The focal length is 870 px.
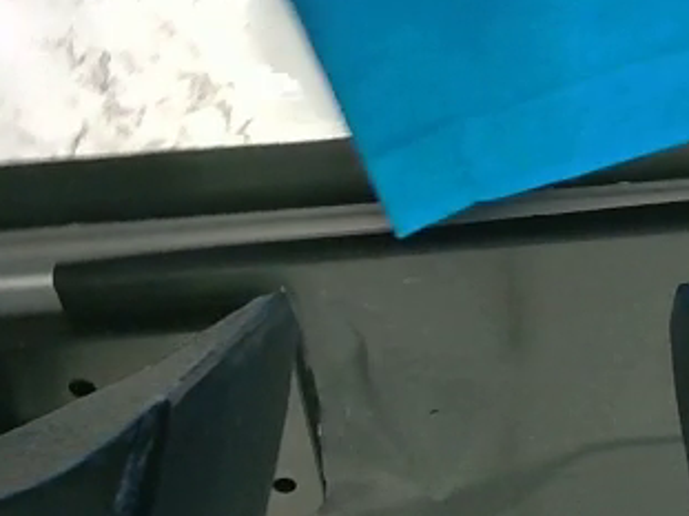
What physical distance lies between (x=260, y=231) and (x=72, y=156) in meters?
0.042

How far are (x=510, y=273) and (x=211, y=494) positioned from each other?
10.7cm

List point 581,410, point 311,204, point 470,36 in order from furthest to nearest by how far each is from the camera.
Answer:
1. point 581,410
2. point 311,204
3. point 470,36

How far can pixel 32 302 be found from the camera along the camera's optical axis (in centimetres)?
21.1

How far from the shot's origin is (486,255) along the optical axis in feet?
0.648

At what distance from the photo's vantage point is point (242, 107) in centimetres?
18.1

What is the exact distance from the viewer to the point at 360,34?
169mm

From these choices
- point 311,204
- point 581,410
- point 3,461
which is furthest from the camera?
point 581,410

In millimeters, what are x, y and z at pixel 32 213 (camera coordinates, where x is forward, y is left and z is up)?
(204, 68, 10)

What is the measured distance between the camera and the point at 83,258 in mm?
208

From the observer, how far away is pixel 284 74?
17.5cm

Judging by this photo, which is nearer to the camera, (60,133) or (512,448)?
(60,133)

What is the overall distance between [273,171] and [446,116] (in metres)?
0.040

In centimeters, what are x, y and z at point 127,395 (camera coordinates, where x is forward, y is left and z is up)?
(10.5, 2.4, -1.6)

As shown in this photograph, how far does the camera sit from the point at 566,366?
0.214m

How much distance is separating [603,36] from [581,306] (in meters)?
0.068

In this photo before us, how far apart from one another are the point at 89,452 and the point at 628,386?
16.2cm

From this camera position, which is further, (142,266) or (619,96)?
(142,266)

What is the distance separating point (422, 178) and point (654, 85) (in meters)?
0.053

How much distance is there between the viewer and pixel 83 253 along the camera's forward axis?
207 mm

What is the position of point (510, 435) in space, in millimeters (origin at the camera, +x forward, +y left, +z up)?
(228, -44, -47)

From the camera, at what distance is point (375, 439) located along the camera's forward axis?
23.1 centimetres

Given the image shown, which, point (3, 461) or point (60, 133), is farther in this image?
point (60, 133)
